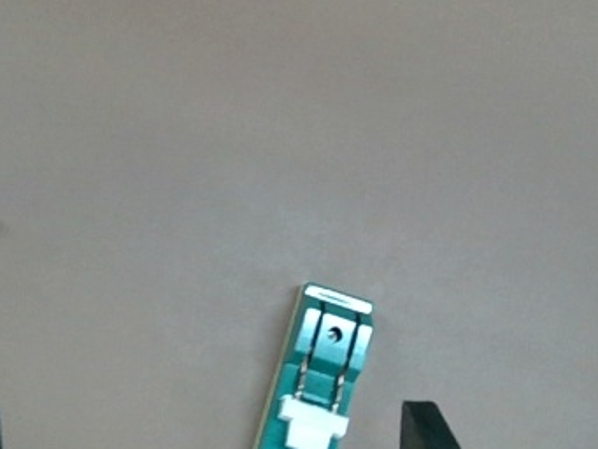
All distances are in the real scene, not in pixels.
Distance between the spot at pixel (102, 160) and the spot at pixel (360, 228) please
about 176mm
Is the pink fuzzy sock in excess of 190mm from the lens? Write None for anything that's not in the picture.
None
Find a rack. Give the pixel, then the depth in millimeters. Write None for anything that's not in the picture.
None
